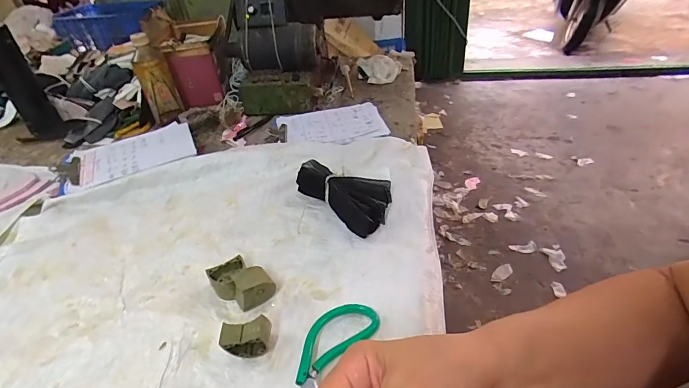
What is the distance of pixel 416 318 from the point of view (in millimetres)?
425

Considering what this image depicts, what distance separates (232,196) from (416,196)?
0.278m

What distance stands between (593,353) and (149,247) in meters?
0.517

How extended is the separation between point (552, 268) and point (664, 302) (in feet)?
3.759

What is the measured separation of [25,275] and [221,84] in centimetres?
52.2

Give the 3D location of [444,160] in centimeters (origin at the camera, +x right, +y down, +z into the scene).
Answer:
(47.9, -16.2, 185.2)

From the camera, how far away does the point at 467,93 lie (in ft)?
7.542

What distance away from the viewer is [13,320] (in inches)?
17.67

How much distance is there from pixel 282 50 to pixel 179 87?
26.2cm

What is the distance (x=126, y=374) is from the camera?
395 millimetres

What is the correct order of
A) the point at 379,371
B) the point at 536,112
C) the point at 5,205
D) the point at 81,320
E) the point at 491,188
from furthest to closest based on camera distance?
the point at 536,112, the point at 491,188, the point at 5,205, the point at 81,320, the point at 379,371

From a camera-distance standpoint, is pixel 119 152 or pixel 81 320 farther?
pixel 119 152

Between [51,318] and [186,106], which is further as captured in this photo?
[186,106]

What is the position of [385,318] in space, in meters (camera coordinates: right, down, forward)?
(0.046, 0.137, 0.426)

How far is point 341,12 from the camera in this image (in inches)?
33.90

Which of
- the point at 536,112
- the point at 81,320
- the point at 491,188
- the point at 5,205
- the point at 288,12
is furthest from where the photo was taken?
the point at 536,112

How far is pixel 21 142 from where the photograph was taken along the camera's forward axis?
817 millimetres

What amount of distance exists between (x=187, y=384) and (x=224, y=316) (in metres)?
0.077

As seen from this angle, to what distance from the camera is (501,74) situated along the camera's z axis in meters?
2.486

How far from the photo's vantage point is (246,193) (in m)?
0.599

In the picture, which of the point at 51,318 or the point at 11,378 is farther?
the point at 51,318

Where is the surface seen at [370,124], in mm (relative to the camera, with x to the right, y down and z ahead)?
(50, -133, 736)

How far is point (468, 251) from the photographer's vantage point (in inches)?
54.84
